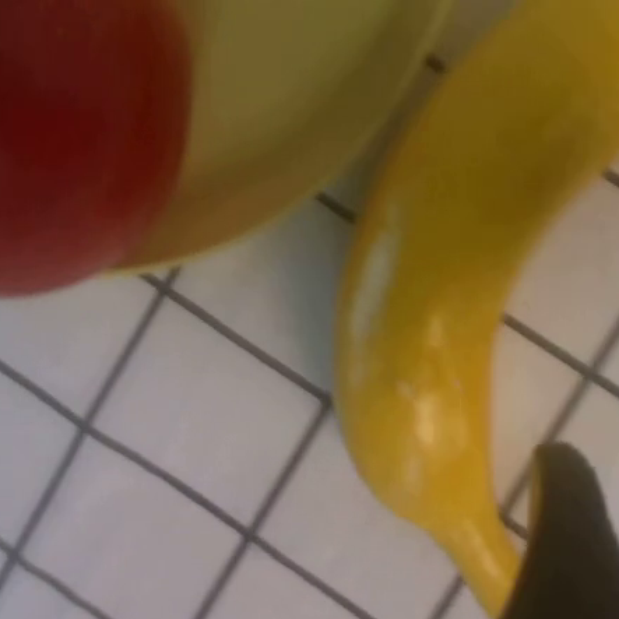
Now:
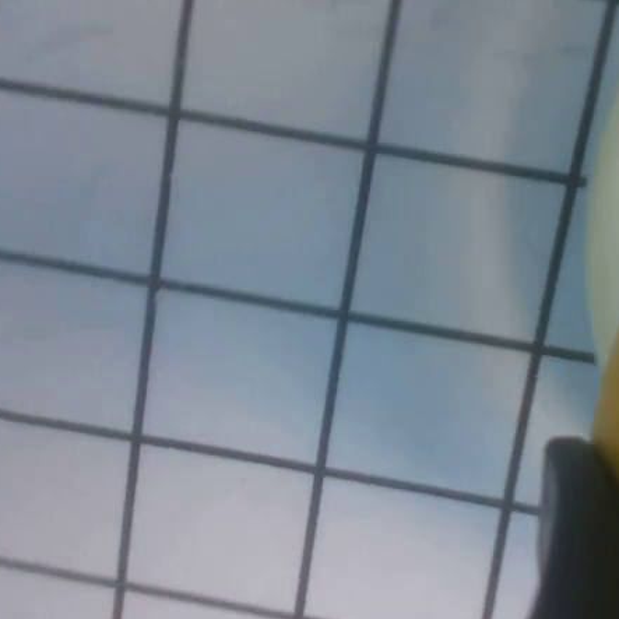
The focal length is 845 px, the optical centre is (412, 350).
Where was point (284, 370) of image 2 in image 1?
out of view
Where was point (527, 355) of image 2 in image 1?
out of view
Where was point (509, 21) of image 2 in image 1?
out of view
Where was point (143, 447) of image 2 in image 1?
out of view
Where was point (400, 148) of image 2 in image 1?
out of view
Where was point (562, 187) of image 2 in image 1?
out of view
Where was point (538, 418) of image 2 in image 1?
out of view
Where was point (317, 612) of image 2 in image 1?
out of view
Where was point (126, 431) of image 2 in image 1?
out of view
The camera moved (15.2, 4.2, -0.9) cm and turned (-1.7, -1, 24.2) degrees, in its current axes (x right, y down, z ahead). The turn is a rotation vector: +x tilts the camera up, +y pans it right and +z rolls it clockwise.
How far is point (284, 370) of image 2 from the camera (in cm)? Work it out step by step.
Same point in image 1: out of view, so can't triangulate
Estimated depth ~ 21.8 cm
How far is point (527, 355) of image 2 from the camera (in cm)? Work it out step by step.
Same point in image 1: out of view, so can't triangulate
Estimated depth ~ 21.1 cm
